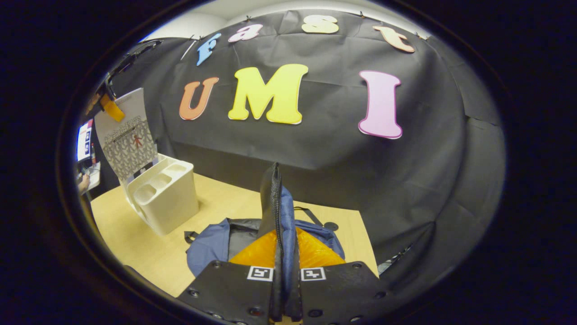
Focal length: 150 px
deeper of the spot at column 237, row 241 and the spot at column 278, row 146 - The spot at column 278, row 146
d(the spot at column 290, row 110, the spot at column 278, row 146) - 169 millimetres
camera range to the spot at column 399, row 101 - 360 millimetres
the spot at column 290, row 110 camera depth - 523 millimetres
